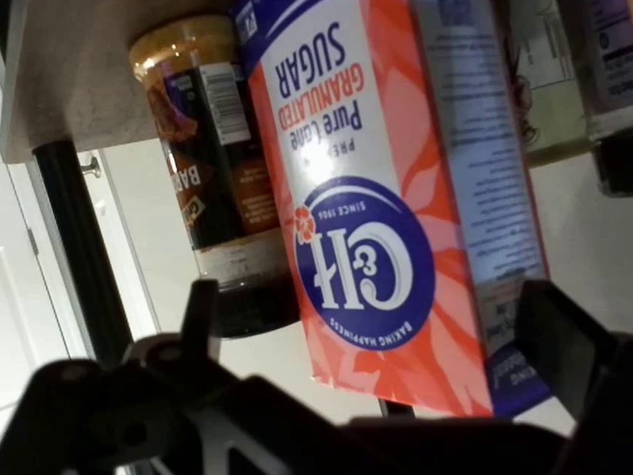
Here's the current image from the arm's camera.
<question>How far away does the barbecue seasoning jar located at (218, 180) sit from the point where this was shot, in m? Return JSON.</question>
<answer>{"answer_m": 0.234}</answer>
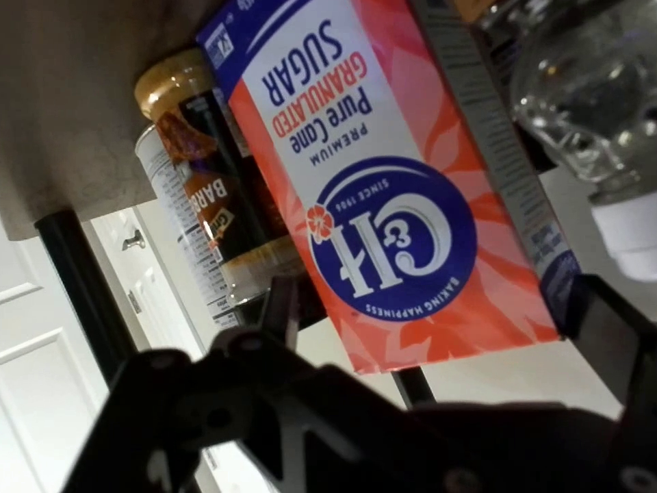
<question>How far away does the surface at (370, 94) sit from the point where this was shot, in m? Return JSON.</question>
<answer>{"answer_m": 0.162}</answer>
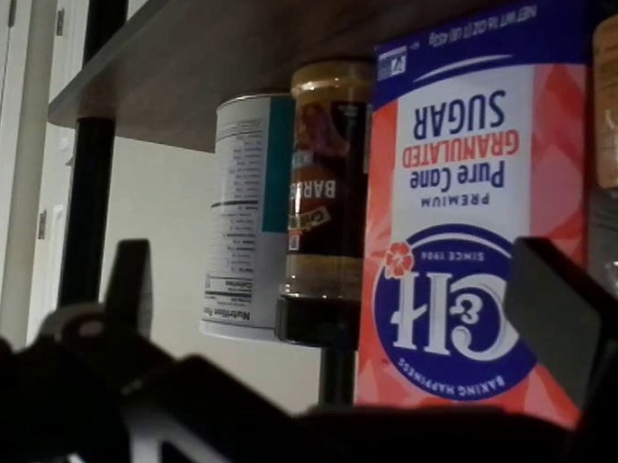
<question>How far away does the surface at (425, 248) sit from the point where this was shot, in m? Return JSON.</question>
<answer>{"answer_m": 0.261}</answer>
